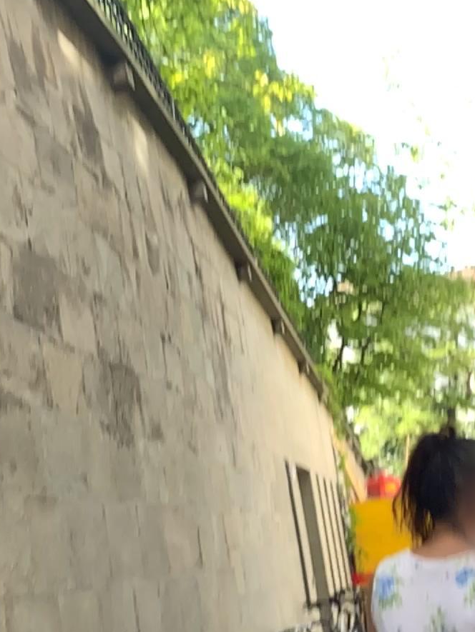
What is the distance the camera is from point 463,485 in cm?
229

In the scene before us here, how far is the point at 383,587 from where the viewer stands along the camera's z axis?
2.31m

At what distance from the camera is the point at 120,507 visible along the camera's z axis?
4949 mm

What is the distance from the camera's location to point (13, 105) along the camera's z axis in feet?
15.4

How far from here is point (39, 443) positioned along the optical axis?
419 centimetres

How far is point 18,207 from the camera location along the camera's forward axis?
445cm

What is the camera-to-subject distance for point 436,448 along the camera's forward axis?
2345mm

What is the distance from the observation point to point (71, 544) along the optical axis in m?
4.29

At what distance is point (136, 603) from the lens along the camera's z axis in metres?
4.89
